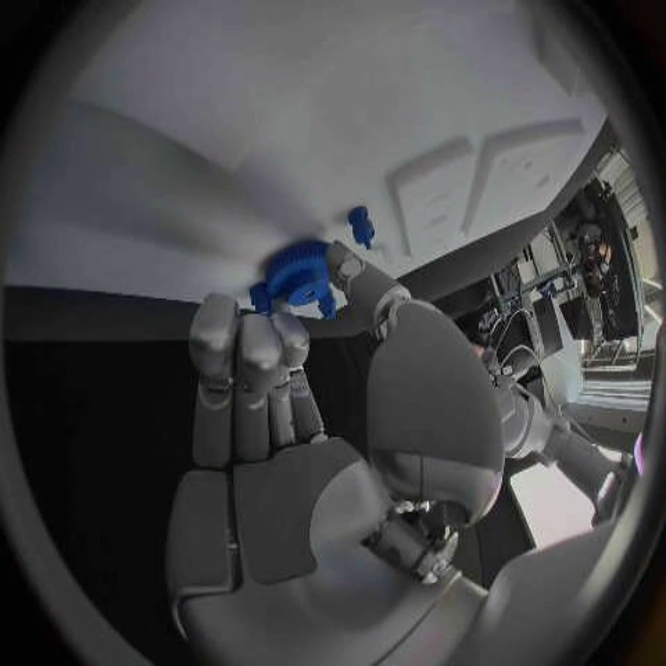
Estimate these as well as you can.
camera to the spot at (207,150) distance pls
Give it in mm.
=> Around 48 mm.
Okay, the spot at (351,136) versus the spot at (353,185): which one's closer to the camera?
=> The spot at (351,136).
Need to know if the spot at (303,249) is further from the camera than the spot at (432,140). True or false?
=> True.
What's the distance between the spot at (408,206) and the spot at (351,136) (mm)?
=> Around 57 mm.
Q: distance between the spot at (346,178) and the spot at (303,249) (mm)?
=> Around 49 mm.
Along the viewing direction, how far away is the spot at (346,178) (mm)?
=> Around 83 mm.
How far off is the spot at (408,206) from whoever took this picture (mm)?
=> Around 102 mm.
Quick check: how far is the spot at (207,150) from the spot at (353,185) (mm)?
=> Around 71 mm.
